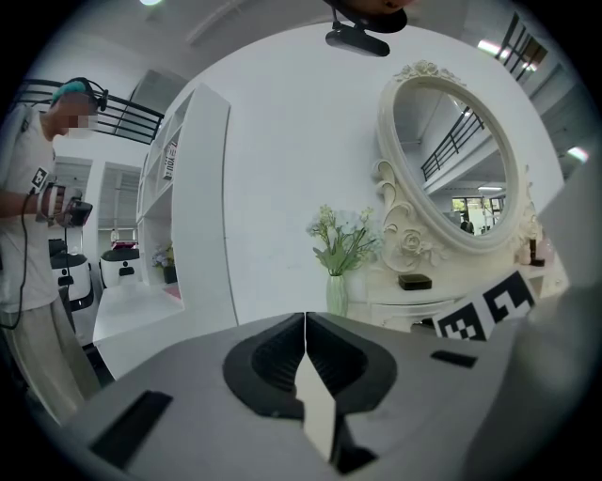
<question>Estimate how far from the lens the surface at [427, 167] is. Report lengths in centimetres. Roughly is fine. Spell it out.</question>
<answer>Thirty-two centimetres.</answer>
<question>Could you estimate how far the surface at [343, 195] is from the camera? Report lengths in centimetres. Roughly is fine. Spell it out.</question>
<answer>Forty-three centimetres.</answer>
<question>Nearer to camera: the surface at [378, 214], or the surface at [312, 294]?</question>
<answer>The surface at [378, 214].</answer>
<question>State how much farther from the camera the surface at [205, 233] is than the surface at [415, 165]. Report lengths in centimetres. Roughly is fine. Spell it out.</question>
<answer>Twenty-three centimetres.</answer>
